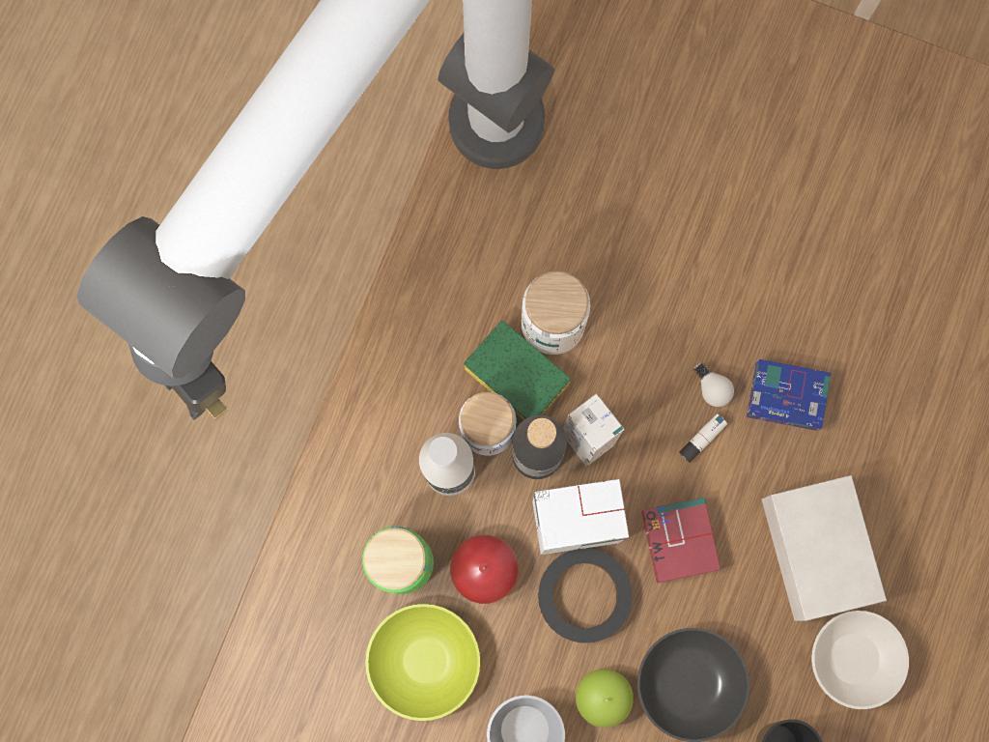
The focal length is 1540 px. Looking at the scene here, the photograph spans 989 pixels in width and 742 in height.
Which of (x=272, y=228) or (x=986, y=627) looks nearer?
(x=986, y=627)

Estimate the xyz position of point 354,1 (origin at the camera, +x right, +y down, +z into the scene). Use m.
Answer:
(-0.107, -0.283, 1.181)

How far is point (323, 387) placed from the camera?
2581 millimetres

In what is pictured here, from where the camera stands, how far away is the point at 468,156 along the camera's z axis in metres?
1.89

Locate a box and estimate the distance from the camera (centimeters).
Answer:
(579, 517), 168.0 centimeters

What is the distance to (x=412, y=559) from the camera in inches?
66.13

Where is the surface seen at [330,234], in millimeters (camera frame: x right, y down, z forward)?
(-279, -233, 2622)

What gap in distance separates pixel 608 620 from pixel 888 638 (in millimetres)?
326

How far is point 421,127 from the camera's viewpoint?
2.65m

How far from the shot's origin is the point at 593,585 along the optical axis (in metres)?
1.82

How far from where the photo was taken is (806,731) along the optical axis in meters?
1.73

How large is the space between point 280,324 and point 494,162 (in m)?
0.83

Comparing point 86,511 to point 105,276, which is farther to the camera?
point 86,511

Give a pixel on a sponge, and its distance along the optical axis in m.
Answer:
[517,372], 1.823 m

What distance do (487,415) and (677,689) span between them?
0.39m

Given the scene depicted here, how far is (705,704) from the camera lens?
70.72 inches

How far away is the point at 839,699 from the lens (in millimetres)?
1770

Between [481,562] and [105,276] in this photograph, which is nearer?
[105,276]

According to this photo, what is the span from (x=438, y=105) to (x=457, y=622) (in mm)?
1152
